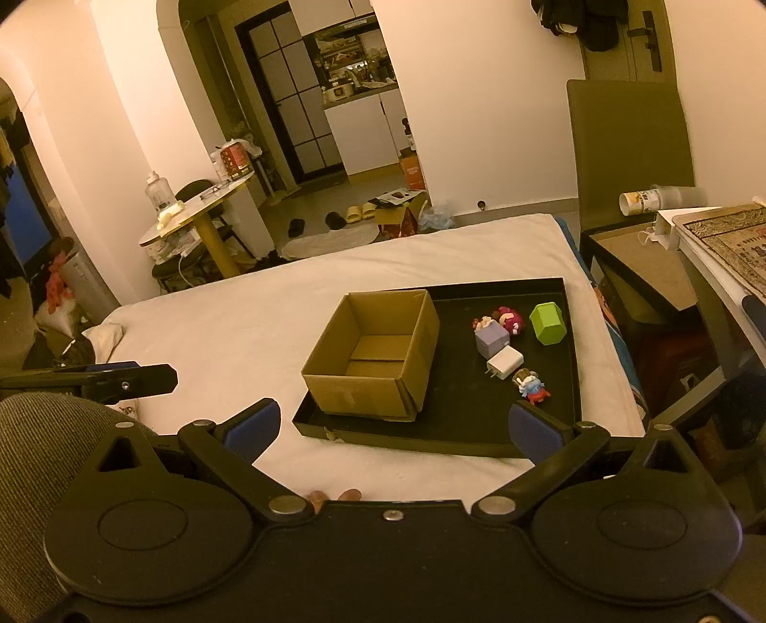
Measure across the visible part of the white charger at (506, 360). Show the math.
Actual size ≈ 5.6 cm
Edges: (491, 374), (518, 351)
Size in pixels = √((518 − 491)² + (374 − 351)²) = 35 px
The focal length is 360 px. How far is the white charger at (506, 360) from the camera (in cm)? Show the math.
Distance = focal length × actual size / size in pixels = 360 × 5.6 / 35 = 57.6 cm
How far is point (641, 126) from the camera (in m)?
0.716
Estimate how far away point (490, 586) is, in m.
0.038
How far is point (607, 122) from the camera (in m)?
0.741
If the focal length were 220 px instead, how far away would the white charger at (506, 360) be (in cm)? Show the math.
Distance = focal length × actual size / size in pixels = 220 × 5.6 / 35 = 35.2 cm
